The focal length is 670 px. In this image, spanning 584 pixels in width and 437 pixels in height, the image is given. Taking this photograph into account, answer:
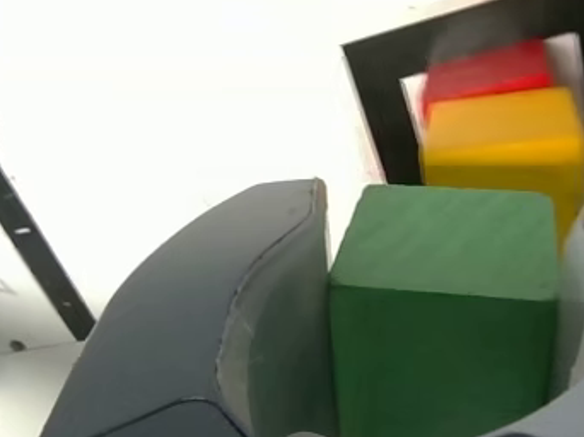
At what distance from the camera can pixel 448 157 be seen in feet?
0.587

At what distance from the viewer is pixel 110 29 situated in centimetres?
26.6

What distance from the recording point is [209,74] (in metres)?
0.264

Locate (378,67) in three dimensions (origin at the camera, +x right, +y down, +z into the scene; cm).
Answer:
(3.2, -5.5, 24.6)

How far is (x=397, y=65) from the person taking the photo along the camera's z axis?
0.800ft

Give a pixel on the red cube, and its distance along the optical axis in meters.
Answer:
[487,70], 0.219 meters

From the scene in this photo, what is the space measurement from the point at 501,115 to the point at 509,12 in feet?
0.181

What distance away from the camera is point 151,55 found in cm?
26.7

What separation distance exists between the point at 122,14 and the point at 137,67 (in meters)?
0.021

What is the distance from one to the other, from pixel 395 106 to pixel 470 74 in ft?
0.123

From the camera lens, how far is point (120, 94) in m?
0.279

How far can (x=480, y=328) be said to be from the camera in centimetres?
10.7

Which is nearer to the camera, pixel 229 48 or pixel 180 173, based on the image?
pixel 229 48

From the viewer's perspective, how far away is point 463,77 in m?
0.221

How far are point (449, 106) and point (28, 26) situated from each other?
0.174 meters

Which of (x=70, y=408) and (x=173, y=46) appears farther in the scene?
(x=173, y=46)

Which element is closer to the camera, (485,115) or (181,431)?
(181,431)

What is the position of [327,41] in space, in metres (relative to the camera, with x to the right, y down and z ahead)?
(0.013, -0.064, 0.246)
